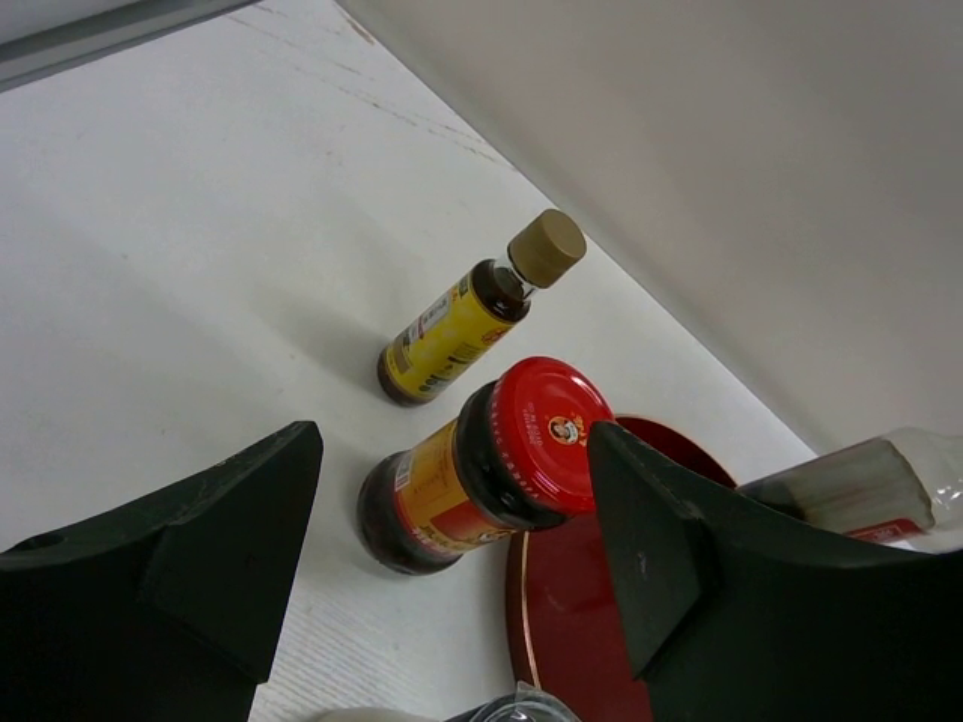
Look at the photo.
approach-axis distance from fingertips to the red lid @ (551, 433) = 0.043 m
